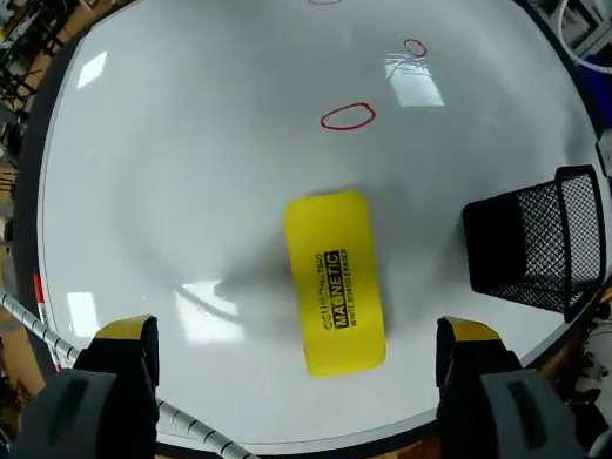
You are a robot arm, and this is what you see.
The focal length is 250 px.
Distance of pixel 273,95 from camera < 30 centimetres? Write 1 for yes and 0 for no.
1
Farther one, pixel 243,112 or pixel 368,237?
Pixel 243,112.
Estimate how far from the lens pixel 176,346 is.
Approximately 15.9 centimetres.
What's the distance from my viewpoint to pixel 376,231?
Approximately 16.7 centimetres.
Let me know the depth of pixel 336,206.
Approximately 14.4 centimetres.
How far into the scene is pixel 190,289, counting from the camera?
Approximately 16.3 centimetres.
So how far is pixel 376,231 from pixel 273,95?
Approximately 13.0 centimetres.
